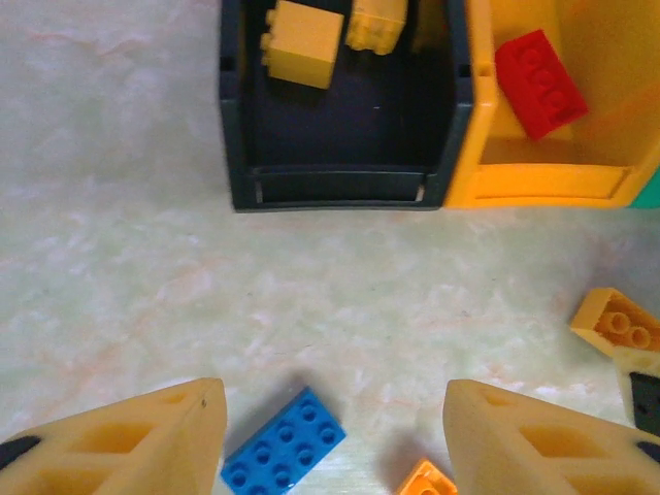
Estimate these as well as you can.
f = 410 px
Question: Where should a text box go to avoid covering the orange bin near (622, 38), left or right?
A. left
B. right
Answer: A. left

Question: Laying a cloth over one half of the frame, right or left, which half leaves the orange bin near (622, 38) covered?
A. right
B. left
Answer: A. right

